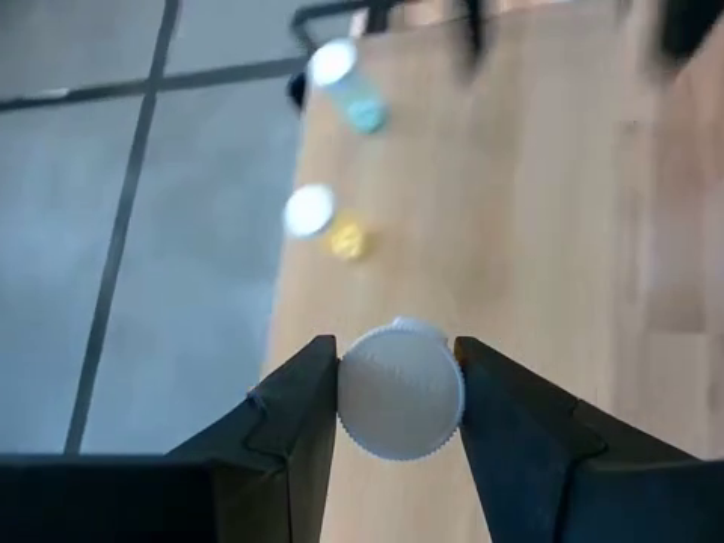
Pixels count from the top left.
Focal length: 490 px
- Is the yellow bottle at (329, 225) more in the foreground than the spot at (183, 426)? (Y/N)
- Y
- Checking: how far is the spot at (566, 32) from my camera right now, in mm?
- 279 millimeters
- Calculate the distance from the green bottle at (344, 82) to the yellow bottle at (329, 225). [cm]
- 8.6 centimeters
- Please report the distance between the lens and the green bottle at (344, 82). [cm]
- 27.1 centimeters
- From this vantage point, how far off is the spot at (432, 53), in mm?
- 308 millimeters
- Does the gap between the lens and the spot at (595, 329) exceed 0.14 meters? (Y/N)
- Y
